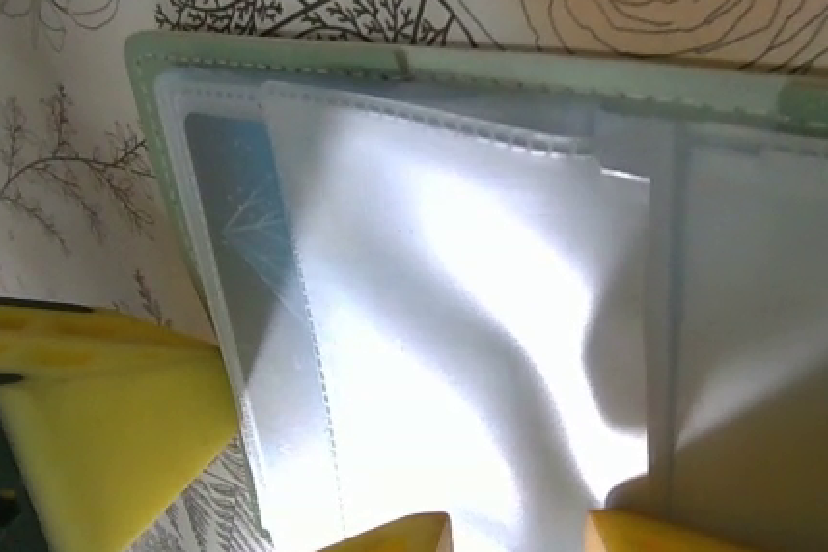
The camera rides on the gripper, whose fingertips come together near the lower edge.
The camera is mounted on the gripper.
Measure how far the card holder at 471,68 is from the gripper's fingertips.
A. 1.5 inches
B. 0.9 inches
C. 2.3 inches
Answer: C
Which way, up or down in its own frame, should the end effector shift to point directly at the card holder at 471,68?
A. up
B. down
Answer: A
